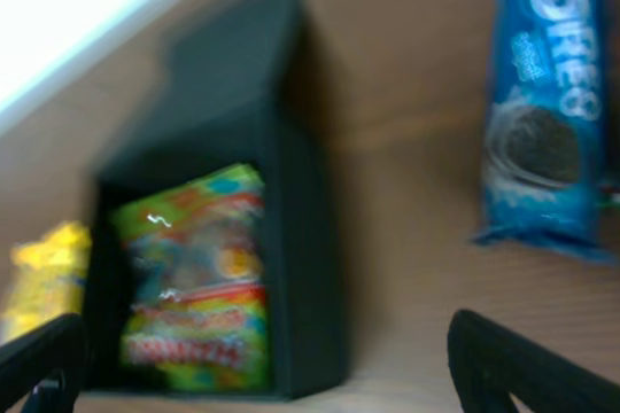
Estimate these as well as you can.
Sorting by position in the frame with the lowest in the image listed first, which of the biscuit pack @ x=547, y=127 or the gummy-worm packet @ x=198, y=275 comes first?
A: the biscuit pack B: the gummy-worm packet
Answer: B: the gummy-worm packet
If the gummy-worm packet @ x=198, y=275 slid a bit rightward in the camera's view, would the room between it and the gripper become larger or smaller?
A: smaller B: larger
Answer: A: smaller
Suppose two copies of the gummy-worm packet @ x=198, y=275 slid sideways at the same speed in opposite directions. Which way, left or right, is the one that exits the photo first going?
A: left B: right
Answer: A: left
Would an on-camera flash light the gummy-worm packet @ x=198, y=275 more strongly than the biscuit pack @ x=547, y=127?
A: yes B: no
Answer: B: no
